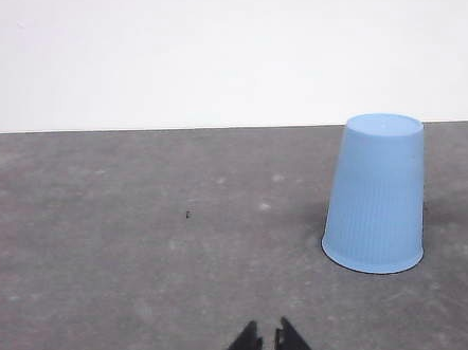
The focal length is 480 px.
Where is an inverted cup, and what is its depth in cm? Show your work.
Pixel: (375, 194)
Opposite edges: (372, 273), (374, 113)
Span in pixels = √((374 - 372)² + (273 - 113)²) = 160 px
True span ≈ 12.6 cm
Distance from the camera = focal length · true span / span in pixels = 480 · 12.6 / 160 = 37.8 cm
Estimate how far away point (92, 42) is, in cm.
66.3
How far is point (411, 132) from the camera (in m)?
0.35
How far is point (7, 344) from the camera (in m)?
0.32
